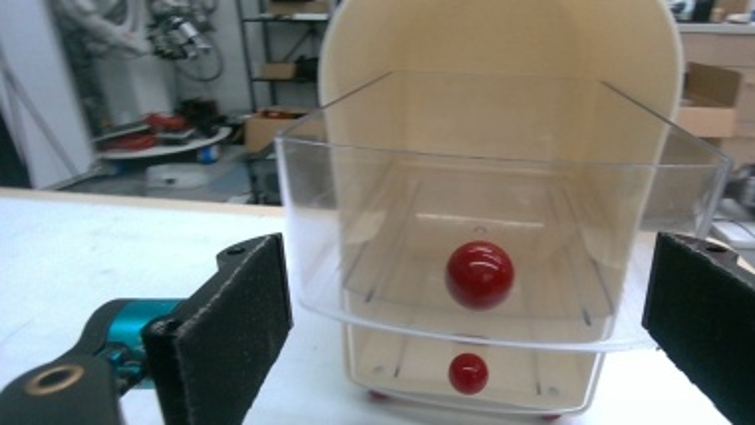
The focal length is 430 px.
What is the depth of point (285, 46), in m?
3.102
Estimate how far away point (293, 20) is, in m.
2.869
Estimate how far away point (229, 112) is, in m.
3.289
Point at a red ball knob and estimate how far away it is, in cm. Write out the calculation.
Pixel: (469, 370)
Edge pixels: (468, 354), (468, 394)
Size in the image = 394 - 354 = 40 px
True size ~ 1.7 cm
Depth = focal length * true size / size in the image = 430 * 1.7 / 40 = 18.3 cm
